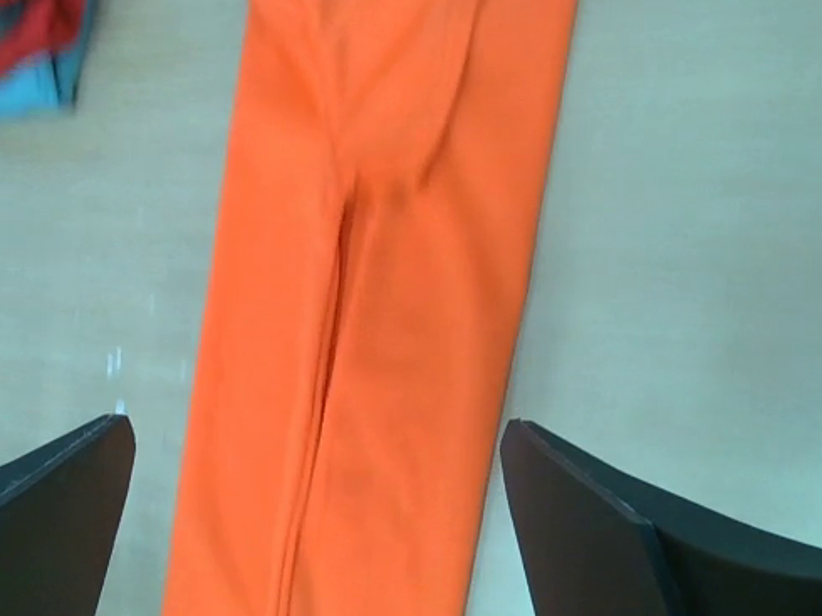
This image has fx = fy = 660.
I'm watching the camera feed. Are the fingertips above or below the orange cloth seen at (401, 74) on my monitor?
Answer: Below.
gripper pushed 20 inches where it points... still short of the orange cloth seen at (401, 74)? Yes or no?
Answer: No.
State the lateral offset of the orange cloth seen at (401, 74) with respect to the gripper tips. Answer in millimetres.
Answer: 48 millimetres to the right.
